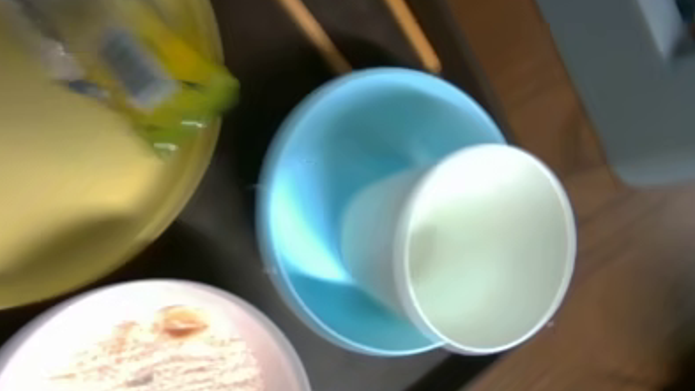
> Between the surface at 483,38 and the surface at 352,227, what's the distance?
The segment joining the surface at 483,38 and the surface at 352,227 has a length of 140 millimetres.
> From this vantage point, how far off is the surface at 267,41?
The depth of the surface at 267,41 is 271 millimetres.
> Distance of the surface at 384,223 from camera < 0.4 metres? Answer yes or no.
yes
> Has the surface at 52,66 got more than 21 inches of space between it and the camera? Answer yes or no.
no
